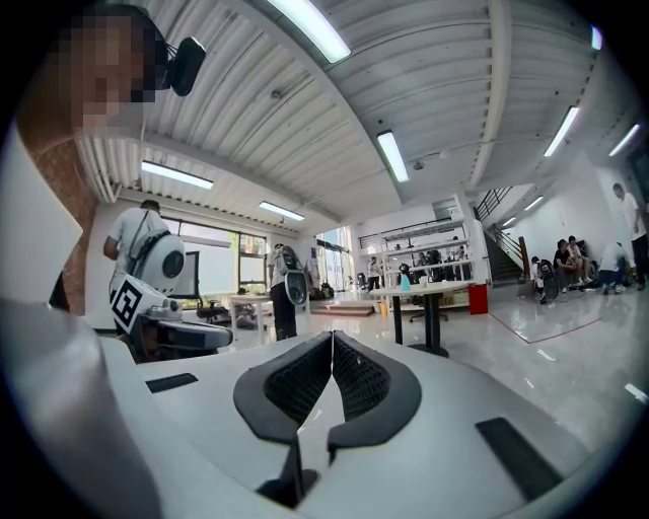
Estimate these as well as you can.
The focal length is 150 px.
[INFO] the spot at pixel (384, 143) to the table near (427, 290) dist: 1.8 m
